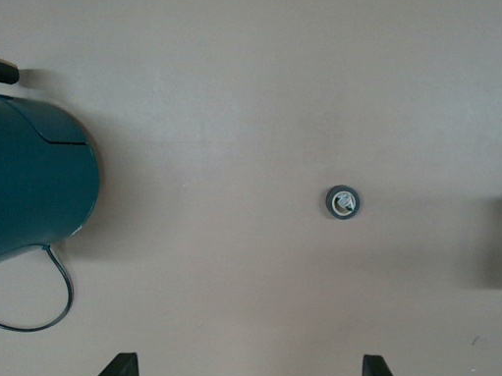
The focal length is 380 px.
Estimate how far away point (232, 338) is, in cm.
67.7
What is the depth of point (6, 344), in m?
0.691
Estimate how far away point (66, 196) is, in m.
0.530
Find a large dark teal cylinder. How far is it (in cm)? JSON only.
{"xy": [27, 170], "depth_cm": 44.9}
